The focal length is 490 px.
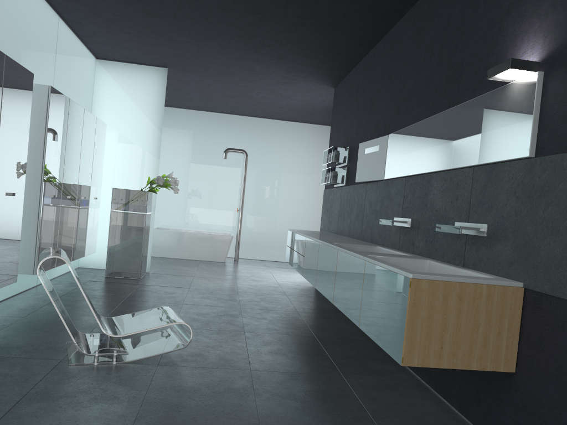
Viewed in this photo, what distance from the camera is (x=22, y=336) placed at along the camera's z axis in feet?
14.9

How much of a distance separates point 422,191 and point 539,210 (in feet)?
5.86

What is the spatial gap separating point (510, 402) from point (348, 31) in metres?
4.93

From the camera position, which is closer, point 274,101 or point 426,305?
point 426,305

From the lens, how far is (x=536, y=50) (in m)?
3.14

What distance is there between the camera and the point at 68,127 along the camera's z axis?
6.44 m

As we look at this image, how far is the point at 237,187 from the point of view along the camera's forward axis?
13.0m

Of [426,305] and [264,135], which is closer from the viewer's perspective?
[426,305]

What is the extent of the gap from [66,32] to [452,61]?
563 centimetres

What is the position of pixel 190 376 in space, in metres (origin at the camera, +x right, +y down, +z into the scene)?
(-0.74, 1.22, 3.92)

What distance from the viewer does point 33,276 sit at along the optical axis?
676 cm

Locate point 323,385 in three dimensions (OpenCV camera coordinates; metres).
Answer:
(0.32, 1.32, 3.99)

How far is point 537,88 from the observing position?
9.96 feet

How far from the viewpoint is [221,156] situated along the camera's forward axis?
12921mm

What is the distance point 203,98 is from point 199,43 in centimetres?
389

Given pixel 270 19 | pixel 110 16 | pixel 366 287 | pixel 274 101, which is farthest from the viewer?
pixel 274 101

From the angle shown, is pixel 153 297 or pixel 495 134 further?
pixel 153 297

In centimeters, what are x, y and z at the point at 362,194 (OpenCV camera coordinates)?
(108, -39, 669)

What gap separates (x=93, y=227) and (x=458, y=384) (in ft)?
20.9

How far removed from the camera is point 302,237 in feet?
22.6

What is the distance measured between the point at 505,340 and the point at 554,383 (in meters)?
0.38

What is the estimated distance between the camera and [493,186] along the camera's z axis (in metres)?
3.46

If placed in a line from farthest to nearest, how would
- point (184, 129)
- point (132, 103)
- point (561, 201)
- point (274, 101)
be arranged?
point (184, 129)
point (274, 101)
point (132, 103)
point (561, 201)
